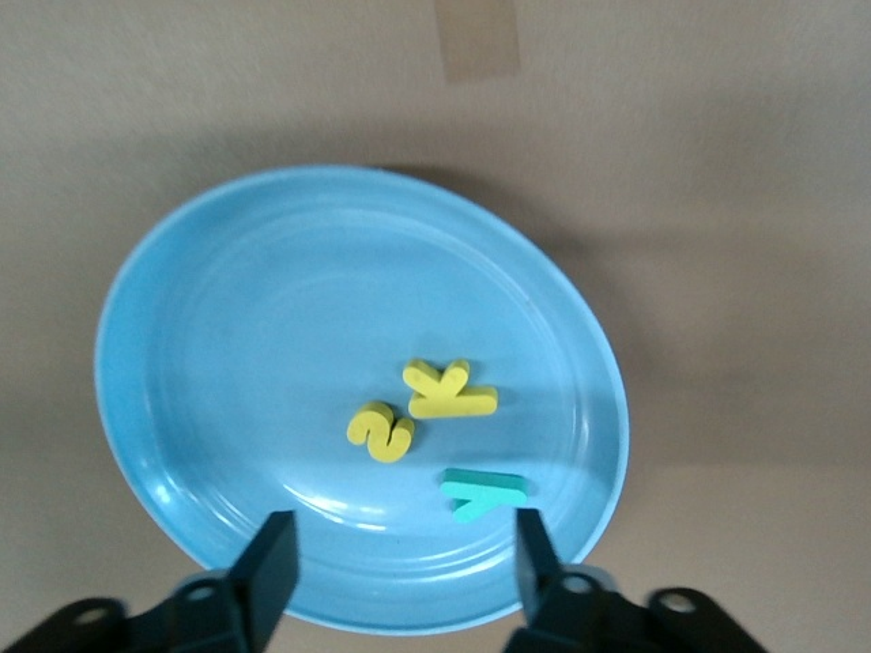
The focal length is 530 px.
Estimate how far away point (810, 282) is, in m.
0.17
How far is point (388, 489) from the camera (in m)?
0.22
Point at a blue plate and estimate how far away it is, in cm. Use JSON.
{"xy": [217, 340], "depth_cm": 20.1}
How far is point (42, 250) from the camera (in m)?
0.21
